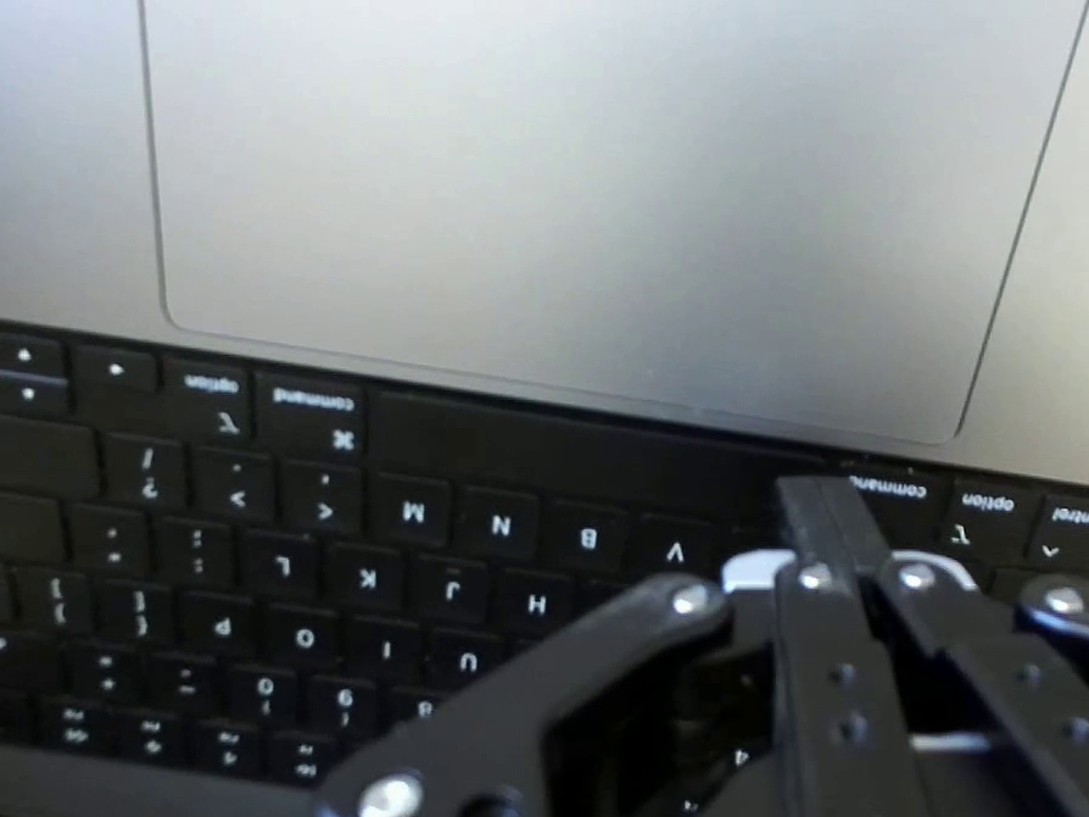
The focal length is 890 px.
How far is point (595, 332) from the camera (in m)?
0.18
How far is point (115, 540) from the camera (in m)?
0.20
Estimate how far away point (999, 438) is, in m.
0.18
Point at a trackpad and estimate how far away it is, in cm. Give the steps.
Location: (666, 201)
Edges: (161, 220), (1016, 220)
Apparent size = 1016 − 161 = 855 px
True size ≈ 16.0 cm
Distance from the camera = focal length × true size ÷ apparent size = 890 × 16.0 ÷ 855 = 16.7 cm
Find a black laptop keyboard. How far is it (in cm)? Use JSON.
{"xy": [255, 545], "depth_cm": 19.8}
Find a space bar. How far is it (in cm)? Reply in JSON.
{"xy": [596, 460], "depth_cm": 18.7}
